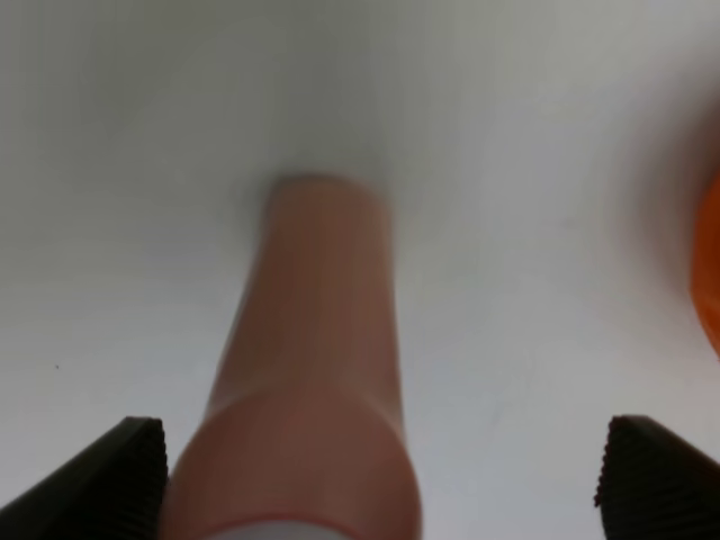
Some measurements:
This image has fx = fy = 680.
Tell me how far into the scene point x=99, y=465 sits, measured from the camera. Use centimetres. 9.3cm
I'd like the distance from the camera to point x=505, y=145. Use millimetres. 148mm
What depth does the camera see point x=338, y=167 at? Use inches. 5.9in
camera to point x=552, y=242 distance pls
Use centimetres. 15.8cm
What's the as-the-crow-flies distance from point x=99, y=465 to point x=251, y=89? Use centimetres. 8.1cm
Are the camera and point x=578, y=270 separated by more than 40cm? nope
